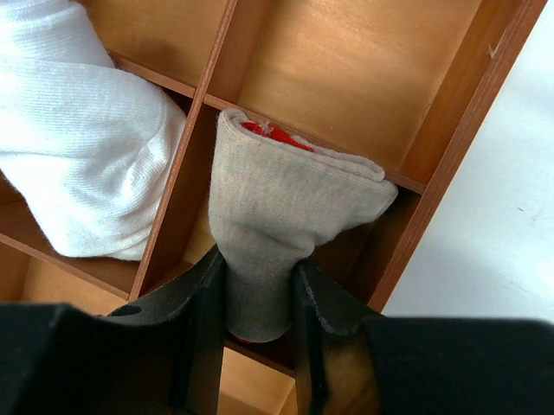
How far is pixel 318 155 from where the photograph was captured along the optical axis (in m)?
0.100

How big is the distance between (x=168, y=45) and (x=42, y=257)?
0.357 ft

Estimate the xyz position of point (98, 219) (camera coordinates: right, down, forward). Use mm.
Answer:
(-68, 4, 128)

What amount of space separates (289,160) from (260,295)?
4.9cm

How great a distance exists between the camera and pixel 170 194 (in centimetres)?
12.6

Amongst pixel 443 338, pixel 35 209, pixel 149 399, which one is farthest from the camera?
pixel 35 209

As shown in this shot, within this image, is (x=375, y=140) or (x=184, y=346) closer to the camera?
(x=184, y=346)

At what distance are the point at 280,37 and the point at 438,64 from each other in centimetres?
6.9

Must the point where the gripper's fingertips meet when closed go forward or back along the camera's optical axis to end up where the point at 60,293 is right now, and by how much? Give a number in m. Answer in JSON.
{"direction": "forward", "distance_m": 0.045}

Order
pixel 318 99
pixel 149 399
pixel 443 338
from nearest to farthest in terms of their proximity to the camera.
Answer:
pixel 443 338 < pixel 149 399 < pixel 318 99

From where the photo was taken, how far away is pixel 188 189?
14.1 centimetres

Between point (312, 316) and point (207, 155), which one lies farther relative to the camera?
point (207, 155)

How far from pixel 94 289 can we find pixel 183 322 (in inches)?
5.72

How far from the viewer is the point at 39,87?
9.8 centimetres

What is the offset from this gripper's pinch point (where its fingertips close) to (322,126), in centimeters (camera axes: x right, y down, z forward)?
(2.7, -5.6, 0.5)

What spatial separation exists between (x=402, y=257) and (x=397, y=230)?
0.42 inches

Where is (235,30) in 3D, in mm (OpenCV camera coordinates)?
(-14, -64, 121)

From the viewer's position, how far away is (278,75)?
153 mm

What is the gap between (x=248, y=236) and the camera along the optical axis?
109 millimetres

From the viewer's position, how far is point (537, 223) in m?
0.151

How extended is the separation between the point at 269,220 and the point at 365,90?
0.082 m

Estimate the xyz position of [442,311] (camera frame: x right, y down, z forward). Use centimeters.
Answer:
(8.2, 5.0, 16.6)

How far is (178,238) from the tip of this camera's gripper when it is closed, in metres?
0.040

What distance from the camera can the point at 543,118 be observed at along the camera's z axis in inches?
5.61

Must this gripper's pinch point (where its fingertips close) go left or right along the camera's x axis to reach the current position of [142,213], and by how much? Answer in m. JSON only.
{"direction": "left", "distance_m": 0.047}

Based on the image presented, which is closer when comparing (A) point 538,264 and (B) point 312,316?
(B) point 312,316

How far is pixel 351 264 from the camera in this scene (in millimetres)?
164
